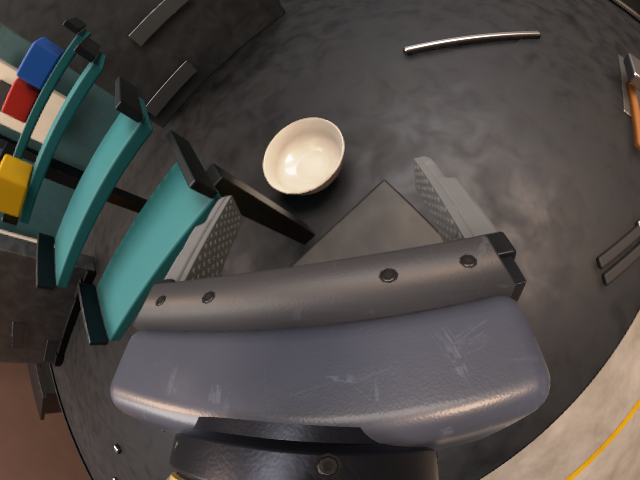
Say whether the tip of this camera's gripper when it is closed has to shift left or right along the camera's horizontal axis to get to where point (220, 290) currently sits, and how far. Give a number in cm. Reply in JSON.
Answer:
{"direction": "left", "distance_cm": 3.0}

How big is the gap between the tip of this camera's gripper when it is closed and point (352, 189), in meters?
0.244

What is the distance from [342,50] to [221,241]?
1.756 ft

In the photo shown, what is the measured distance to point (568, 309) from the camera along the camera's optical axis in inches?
9.27

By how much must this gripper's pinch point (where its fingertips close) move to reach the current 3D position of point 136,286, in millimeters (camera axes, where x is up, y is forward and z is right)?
(-75, 56, -178)

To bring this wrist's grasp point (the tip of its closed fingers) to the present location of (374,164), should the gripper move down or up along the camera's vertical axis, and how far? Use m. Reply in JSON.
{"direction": "up", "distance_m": 0.085}

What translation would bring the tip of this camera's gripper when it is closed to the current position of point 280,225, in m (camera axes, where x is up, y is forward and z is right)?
(-0.013, 0.159, -0.048)

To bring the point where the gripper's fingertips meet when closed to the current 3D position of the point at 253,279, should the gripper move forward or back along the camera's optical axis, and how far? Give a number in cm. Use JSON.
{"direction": "back", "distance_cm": 8.1}

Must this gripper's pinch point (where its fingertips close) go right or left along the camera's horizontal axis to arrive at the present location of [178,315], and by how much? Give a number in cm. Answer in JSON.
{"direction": "left", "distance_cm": 4.3}

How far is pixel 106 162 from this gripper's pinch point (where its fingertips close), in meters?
0.199

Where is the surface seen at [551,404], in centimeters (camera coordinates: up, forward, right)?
(-22.8, 21.1, 32.1)

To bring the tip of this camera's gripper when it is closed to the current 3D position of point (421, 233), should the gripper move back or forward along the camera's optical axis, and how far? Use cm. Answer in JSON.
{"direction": "forward", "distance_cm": 12.9}

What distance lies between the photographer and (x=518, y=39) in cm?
32.1

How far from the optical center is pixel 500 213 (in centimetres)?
30.1

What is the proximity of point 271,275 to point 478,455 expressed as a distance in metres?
0.409

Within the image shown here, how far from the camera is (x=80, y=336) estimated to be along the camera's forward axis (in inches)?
26.04

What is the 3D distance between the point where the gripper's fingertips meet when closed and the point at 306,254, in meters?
0.179

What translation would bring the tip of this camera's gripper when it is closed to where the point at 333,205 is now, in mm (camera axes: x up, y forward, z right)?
(22, 240, 19)

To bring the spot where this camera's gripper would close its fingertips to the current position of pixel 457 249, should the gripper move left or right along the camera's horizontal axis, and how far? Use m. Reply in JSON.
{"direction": "right", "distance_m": 0.034}

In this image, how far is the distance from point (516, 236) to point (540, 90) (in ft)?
0.958
